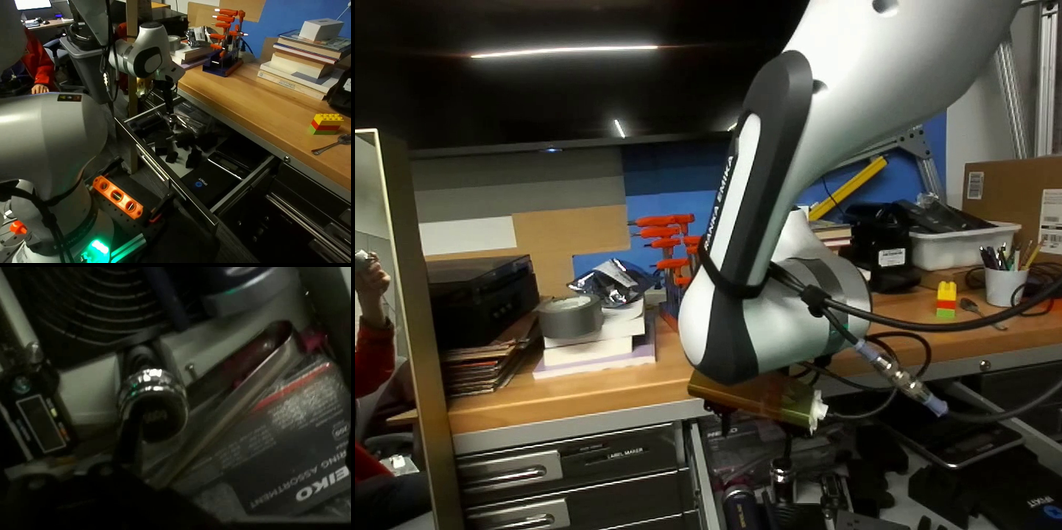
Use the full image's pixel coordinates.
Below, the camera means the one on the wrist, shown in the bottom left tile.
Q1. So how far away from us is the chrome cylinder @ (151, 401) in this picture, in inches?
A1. approximately 7.3 in

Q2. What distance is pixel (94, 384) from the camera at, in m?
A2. approximately 0.242 m

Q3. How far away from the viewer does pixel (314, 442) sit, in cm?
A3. approximately 25.5 cm

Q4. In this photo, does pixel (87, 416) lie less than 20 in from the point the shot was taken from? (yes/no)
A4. yes

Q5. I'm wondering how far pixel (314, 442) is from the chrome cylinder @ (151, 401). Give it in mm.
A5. approximately 126 mm

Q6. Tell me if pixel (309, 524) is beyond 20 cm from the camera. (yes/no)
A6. no

